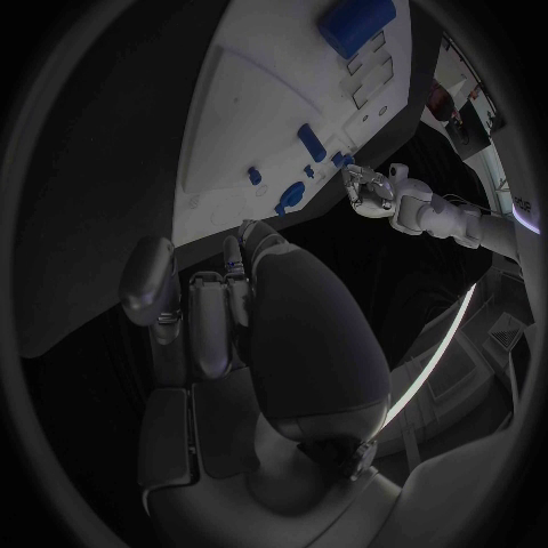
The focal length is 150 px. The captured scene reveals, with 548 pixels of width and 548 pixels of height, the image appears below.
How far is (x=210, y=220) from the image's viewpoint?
221 millimetres

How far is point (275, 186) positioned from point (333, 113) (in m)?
0.138

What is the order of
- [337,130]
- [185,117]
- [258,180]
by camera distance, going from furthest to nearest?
1. [337,130]
2. [258,180]
3. [185,117]

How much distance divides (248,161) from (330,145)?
0.533ft

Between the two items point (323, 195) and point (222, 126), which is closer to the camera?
point (222, 126)

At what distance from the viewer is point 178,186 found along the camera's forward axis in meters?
0.131

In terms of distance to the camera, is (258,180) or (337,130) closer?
(258,180)

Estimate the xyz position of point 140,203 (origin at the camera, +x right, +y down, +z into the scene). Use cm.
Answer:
(-13.3, -5.8, 11.7)

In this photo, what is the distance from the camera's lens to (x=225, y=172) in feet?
0.459

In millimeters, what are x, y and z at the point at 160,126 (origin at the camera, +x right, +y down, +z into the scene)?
(-84, -90, 77)

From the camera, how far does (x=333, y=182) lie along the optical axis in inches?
16.61

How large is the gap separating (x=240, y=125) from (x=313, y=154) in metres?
0.082

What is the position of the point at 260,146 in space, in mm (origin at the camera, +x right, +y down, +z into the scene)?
(-10, -105, 137)

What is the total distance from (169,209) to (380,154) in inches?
25.69

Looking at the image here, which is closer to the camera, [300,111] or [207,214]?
[300,111]

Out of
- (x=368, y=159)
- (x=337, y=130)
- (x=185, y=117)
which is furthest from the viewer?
(x=368, y=159)

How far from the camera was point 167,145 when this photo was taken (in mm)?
94

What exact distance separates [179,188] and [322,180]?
1.130ft

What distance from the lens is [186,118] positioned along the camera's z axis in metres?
0.086

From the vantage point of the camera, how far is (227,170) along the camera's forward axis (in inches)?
5.46

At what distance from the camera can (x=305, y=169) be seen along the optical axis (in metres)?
0.253

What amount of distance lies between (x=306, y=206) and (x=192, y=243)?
38.2 cm

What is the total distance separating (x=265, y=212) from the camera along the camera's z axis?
1.082 feet
